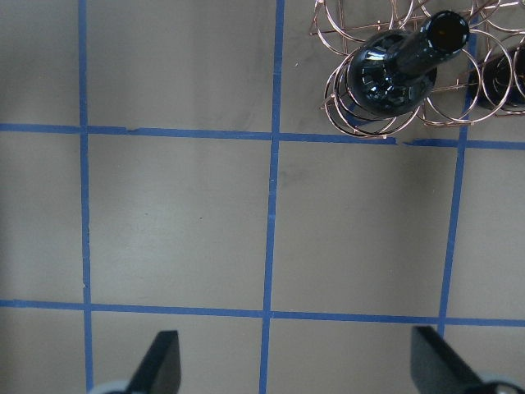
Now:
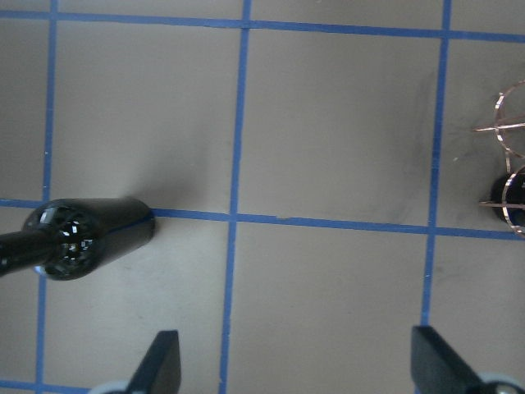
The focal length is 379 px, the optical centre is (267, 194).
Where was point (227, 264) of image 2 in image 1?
[82, 176]
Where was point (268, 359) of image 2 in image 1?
[128, 264]
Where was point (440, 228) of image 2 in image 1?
[284, 134]
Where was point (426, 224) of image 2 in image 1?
[270, 130]
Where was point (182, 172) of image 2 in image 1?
[29, 86]
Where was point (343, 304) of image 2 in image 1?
[195, 210]
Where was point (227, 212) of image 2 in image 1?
[77, 124]
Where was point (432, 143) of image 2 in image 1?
[273, 48]
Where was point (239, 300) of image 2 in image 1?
[96, 210]
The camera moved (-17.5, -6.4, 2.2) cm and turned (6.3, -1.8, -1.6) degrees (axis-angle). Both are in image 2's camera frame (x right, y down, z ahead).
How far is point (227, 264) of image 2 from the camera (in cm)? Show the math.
In image 1: (82, 176)
Lens distortion: small
Without the rotation = (82, 176) rotated by (-6.3, 1.8, 1.6) degrees = (97, 213)
Shift in x = 97 − 227 = -130 px
Pixels from centre = 97 − 267 = -170 px
Depth = (focal length × move right − pixels from centre × move ahead) ÷ shift = (379 × (-17.5) − (-170) × 2.2) ÷ (-130) = (-6632.5 − (-374)) ÷ (-130) = -6258.5 ÷ (-130) = 48.1 cm
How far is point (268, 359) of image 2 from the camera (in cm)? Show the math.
In image 1: (128, 264)
Lens distortion: small
Without the rotation = (128, 264) rotated by (-6.3, 1.8, 1.6) degrees = (135, 303)
Shift in x = 135 − 268 = -133 px
Pixels from centre = 135 − 267 = -132 px
Depth = (focal length × move right − pixels from centre × move ahead) ÷ shift = (379 × (-17.5) − (-132) × 2.2) ÷ (-133) = (-6632.5 − (-290.4)) ÷ (-133) = -6342.1 ÷ (-133) = 47.7 cm
